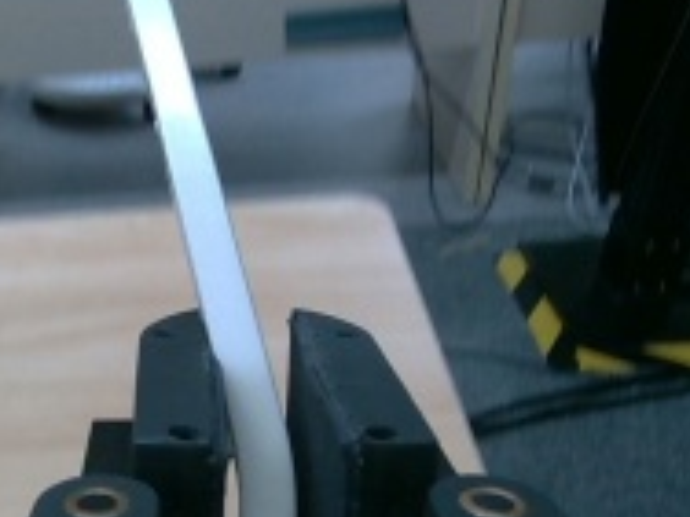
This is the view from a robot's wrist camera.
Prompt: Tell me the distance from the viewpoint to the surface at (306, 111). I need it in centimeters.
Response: 202.6 cm

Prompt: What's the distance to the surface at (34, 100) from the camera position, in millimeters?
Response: 2063 mm

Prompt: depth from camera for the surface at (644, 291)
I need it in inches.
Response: 55.1 in

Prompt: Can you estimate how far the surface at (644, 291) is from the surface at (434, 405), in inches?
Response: 45.0 in

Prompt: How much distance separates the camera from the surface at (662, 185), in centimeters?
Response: 128.5 cm

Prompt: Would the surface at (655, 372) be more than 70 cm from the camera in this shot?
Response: yes

